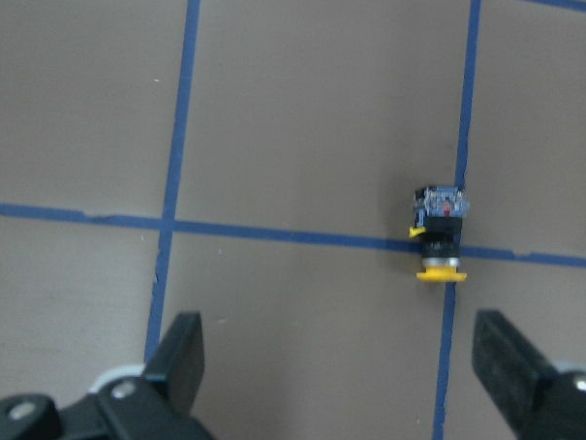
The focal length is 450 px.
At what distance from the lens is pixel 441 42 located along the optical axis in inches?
15.45

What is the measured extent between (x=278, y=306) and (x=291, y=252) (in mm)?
45

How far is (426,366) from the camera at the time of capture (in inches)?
14.97

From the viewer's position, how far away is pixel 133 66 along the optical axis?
0.362 m

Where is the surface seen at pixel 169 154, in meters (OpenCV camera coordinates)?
(-0.098, -0.052, 0.363)

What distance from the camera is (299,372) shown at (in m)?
0.368

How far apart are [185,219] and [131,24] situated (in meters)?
0.161

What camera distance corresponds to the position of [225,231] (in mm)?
365

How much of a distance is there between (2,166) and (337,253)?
268mm

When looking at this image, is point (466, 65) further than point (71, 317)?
Yes

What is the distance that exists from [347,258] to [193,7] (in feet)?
0.789

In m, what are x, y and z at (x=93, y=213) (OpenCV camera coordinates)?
(-0.155, -0.005, 0.355)

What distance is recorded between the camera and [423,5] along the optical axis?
39.2 centimetres

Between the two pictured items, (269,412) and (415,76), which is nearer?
(269,412)

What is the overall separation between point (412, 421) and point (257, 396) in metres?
0.132

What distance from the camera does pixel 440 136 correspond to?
0.390 meters

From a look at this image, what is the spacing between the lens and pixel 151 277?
0.358 metres

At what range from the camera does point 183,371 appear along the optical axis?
0.125m

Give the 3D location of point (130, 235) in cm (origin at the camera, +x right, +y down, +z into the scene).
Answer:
(-12.7, 1.2, 35.7)

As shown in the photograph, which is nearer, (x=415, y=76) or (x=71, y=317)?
(x=71, y=317)

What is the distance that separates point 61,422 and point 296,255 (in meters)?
0.276
